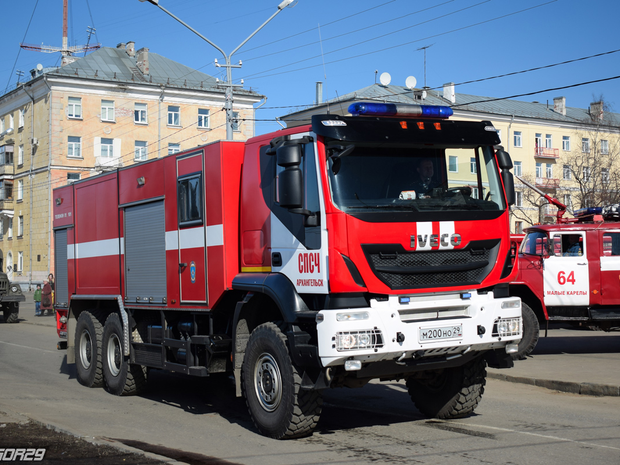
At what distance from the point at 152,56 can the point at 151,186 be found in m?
52.1

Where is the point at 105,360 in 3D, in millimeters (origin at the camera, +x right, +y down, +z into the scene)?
(-3137, 1957, 11087)

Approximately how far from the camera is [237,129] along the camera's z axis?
23.3m

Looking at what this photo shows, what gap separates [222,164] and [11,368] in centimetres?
788

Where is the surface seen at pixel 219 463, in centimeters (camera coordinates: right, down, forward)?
(-80, 204, 636)

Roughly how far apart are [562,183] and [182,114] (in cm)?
3334

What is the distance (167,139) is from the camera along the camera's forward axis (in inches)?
2177

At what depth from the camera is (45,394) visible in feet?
34.7

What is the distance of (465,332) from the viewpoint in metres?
7.00

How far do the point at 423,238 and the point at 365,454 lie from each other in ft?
6.79

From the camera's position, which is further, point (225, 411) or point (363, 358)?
point (225, 411)

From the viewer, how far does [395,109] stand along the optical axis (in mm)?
7298

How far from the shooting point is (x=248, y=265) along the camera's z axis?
804 centimetres

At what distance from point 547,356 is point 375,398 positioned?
562 centimetres

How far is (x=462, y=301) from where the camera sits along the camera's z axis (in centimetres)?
704

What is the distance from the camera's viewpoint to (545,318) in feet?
45.8

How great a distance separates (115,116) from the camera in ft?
175

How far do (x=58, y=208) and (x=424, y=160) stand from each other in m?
8.10

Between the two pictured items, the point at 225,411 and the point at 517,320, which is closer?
the point at 517,320

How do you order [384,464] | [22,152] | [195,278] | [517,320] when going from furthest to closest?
[22,152]
[195,278]
[517,320]
[384,464]

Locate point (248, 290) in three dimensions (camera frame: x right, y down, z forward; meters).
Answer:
(-0.65, 0.62, 7.67)

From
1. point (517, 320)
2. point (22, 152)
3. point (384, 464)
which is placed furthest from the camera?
point (22, 152)

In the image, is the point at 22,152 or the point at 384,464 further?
the point at 22,152
